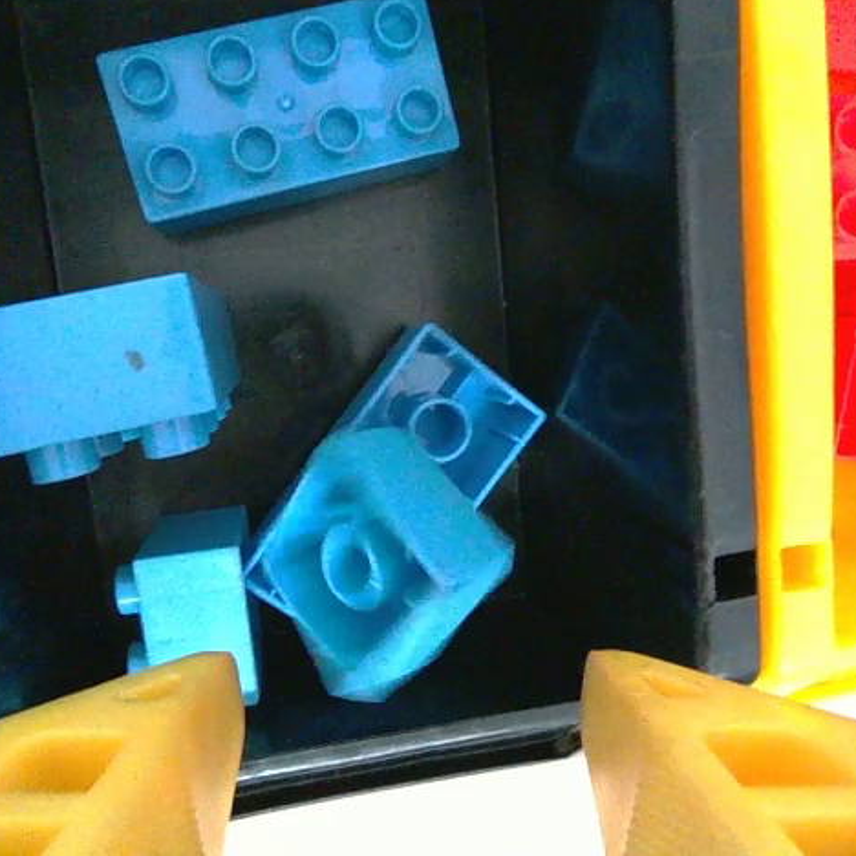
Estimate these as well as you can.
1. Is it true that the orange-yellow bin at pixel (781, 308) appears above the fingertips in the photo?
Yes.
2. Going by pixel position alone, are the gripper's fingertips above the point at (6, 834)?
Yes.
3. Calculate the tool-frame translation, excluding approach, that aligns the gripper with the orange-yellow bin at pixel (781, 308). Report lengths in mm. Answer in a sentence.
In the end effector's frame, pointing the fingers straight at the orange-yellow bin at pixel (781, 308) calls for a shift of 50mm to the right and 44mm up.
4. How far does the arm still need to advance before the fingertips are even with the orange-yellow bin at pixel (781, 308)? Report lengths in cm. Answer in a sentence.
The forward offset of the orange-yellow bin at pixel (781, 308) from the gripper's fingertips along the tool axis is 2.5cm.
